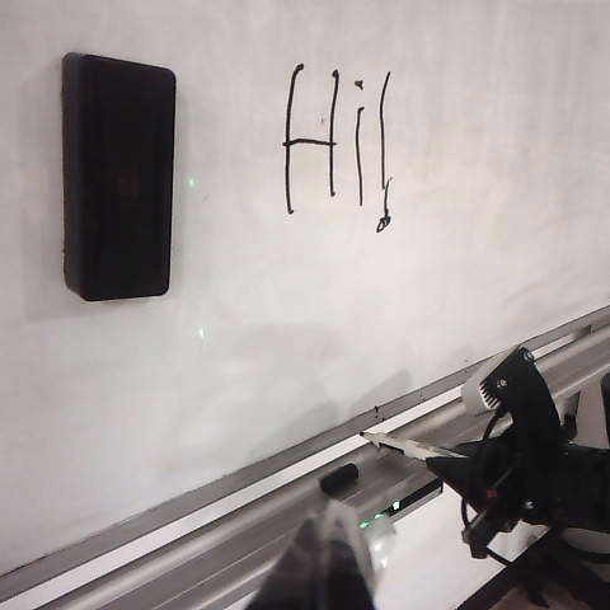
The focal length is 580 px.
the black rectangular eraser seen at (117,102) left-right relation to gripper - left
Image vertical correction to aim the gripper at the black rectangular eraser seen at (117,102) - up
camera-to-black rectangular eraser seen at (117,102) distance - 29.2 centimetres
